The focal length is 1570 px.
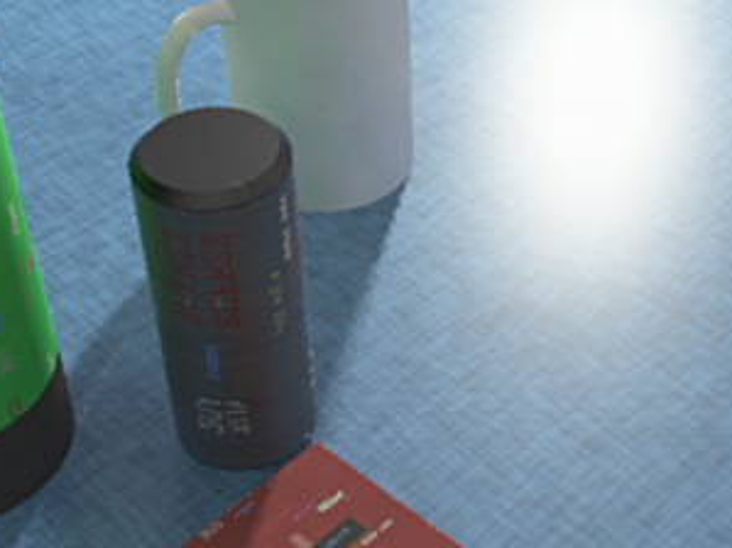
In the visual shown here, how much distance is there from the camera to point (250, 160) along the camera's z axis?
0.510 m

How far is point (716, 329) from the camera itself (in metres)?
0.633

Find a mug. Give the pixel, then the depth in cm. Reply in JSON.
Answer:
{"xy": [314, 37], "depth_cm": 63.5}

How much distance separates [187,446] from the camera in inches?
23.18

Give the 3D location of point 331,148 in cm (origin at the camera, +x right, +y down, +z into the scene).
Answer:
(-1.4, -5.4, 67.4)

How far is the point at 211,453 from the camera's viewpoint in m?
0.580

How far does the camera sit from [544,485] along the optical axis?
0.577 meters

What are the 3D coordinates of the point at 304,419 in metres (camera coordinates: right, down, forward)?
(-0.022, 0.054, 0.585)

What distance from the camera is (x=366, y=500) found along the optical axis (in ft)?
1.770

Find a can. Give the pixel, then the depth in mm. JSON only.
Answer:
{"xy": [226, 282], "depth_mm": 520}

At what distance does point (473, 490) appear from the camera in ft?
1.893

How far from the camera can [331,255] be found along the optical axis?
67.6cm
